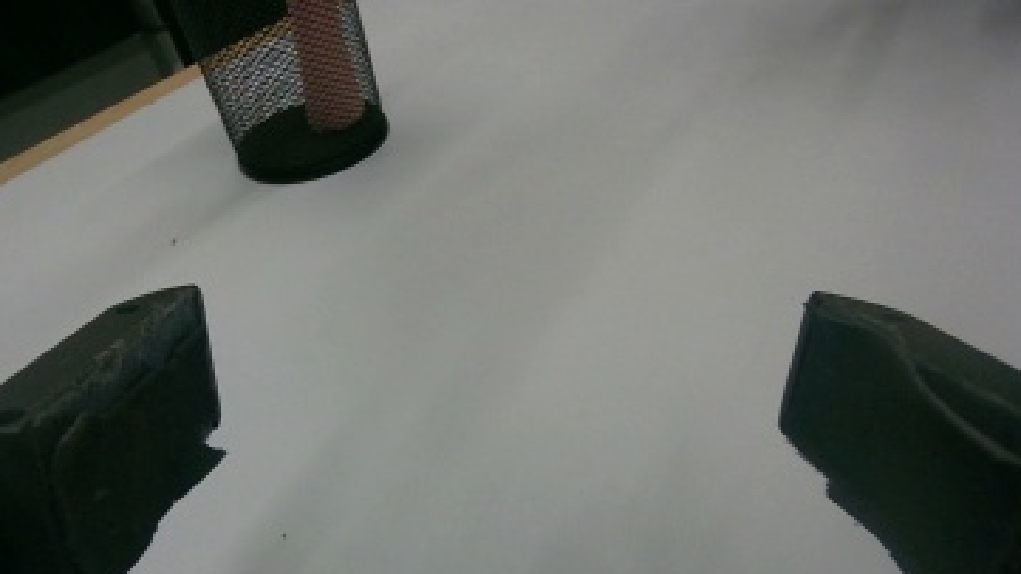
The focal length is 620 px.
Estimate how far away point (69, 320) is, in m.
0.252
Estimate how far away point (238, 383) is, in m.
0.209
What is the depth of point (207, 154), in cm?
35.3
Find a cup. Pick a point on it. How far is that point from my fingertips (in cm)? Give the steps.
Where the fingertips would meet: pixel (510, 350), depth ~ 11.2 cm
Cup: pixel (295, 86), depth ~ 28.6 cm
Ahead = object depth - fingertip depth = 28.6 - 11.2 = 17.4 cm
Right of the fingertips ~ -8.5 cm
Down from the fingertips ~ -12.0 cm
Total distance = sqrt(ahead**2 + right**2 + down**2) = sqrt(17.4**2 + (-8.5)**2 + (-12.0)**2) = 22.8 cm
